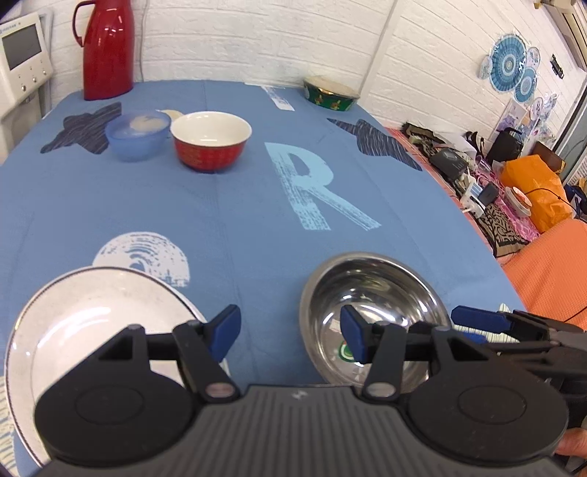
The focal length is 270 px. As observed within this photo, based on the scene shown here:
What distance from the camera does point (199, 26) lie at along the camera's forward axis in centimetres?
49.9

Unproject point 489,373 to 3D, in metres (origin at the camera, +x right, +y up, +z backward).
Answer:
(0.051, -0.036, -0.057)

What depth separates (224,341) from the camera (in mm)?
113

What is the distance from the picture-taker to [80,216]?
0.237 metres

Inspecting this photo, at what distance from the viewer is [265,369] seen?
7.95 inches

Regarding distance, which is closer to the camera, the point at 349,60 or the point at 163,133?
the point at 163,133

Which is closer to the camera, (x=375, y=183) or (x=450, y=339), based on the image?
(x=450, y=339)

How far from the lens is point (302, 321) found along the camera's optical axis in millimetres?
190

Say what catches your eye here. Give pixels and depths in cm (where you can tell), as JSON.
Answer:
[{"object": "blue plastic bowl", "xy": [138, 134]}, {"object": "blue tablecloth", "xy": [239, 206], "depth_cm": 31.8}, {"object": "red bowl", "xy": [211, 145]}, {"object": "white plate", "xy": [92, 319], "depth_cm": 16.3}, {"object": "steel bowl", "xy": [371, 294], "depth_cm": 26.3}, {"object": "green patterned bowl", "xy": [330, 94], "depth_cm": 61.7}]

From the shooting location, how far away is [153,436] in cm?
3.9

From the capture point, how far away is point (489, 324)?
0.196m

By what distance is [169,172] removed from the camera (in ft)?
1.071

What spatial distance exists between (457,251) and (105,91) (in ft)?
2.614

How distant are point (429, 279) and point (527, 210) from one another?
88.3 centimetres

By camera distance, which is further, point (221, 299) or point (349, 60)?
point (349, 60)

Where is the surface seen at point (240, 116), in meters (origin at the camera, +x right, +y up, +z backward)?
(-0.125, 0.255, -0.494)

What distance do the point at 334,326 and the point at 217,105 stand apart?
49.8 cm

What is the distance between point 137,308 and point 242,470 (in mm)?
187
